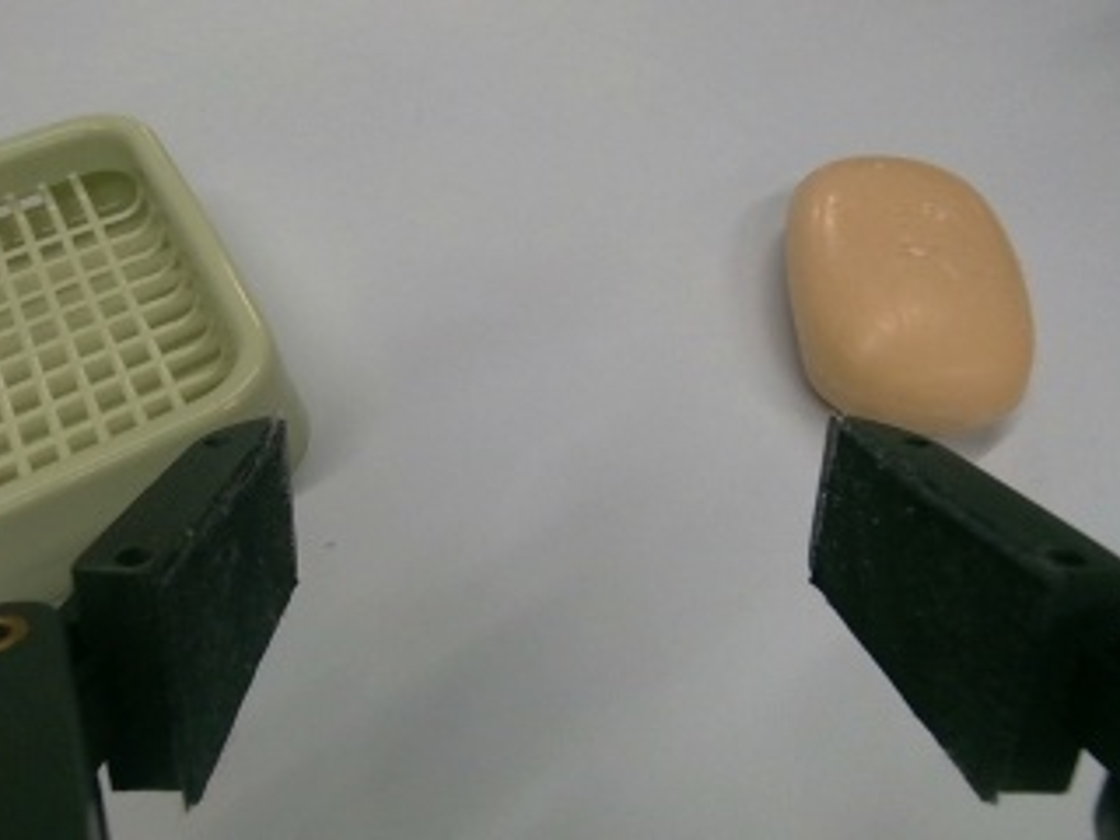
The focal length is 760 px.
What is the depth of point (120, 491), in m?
0.153
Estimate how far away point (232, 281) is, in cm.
17.6
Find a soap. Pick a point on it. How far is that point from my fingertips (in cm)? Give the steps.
Where the fingertips would meet: at (537, 470), depth ≈ 11.4 cm
Soap: at (911, 292), depth ≈ 18.2 cm
Ahead = object depth - fingertip depth = 18.2 - 11.4 = 6.8 cm
Right of the fingertips ≈ 9.6 cm
Down from the fingertips ≈ -3.8 cm
Total distance = sqrt(ahead^2 + right^2 + down^2) = sqrt(6.8^2 + 9.6^2 + (-3.8)^2) = 12.4 cm
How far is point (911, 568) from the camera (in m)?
0.080
